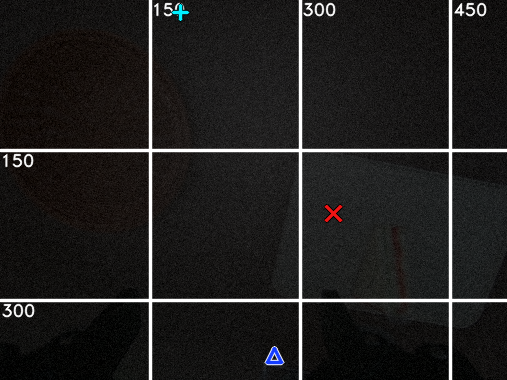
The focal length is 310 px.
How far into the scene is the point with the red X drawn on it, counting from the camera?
Roughly 51.5 centimetres.
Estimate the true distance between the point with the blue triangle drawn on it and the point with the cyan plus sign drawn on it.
Roughly 61.1 centimetres.
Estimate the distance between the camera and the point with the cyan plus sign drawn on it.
Roughly 45.6 centimetres.
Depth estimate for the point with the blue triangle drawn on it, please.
Roughly 58.2 centimetres.
